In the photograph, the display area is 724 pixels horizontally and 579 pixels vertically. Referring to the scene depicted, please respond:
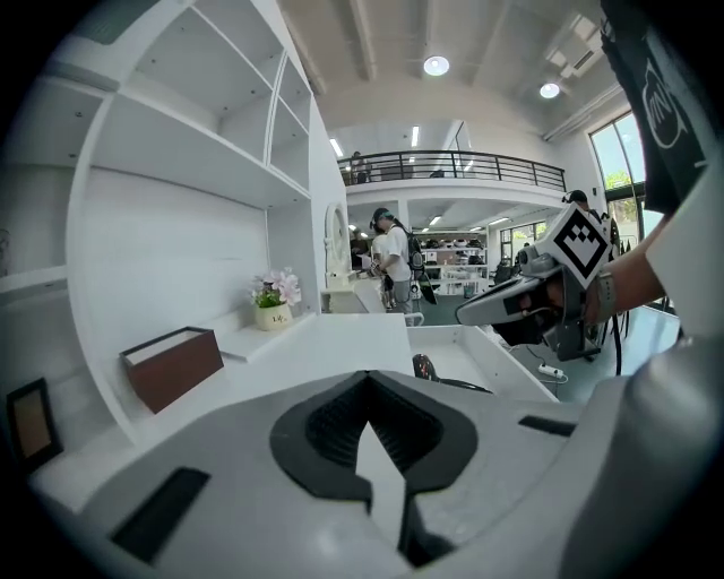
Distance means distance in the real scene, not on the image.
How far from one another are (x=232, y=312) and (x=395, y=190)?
406.4 centimetres

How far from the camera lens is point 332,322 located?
645 millimetres

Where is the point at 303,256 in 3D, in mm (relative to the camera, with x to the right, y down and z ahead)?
(-261, -141, 718)

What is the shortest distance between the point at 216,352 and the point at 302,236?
0.547 m

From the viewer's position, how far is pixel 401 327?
1.831 ft

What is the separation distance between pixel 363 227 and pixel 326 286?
3584 millimetres

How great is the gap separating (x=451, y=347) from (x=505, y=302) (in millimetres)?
546

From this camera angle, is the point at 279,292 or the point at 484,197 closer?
the point at 279,292

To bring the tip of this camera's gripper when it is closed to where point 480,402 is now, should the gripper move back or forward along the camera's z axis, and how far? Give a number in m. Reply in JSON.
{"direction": "back", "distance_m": 0.051}

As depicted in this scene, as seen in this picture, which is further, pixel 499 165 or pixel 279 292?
pixel 499 165

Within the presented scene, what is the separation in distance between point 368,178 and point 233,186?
14.803 feet

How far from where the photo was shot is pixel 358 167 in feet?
13.268

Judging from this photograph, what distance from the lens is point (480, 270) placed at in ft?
12.517

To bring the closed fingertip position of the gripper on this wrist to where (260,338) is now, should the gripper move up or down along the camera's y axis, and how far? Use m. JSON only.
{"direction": "down", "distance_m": 0.103}

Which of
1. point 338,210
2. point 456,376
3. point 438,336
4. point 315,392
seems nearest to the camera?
point 315,392

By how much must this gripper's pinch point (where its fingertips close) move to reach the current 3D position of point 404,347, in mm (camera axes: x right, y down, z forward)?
(98, 101, 312)

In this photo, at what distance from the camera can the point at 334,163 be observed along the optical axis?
5.729 ft

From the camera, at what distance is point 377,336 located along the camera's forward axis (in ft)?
1.642

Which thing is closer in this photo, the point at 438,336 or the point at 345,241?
the point at 438,336

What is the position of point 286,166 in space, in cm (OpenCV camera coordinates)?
(-34.9, -55.4, 64.5)

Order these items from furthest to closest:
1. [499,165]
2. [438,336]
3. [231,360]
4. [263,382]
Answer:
[499,165], [438,336], [231,360], [263,382]

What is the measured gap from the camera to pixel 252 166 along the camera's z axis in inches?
14.02

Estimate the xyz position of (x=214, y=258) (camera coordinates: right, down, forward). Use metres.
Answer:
(-0.503, -0.101, 0.467)

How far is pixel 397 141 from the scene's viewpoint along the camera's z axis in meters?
4.076

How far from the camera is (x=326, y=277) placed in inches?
58.02

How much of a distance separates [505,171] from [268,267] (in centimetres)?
568.2

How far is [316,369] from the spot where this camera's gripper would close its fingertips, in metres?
0.289
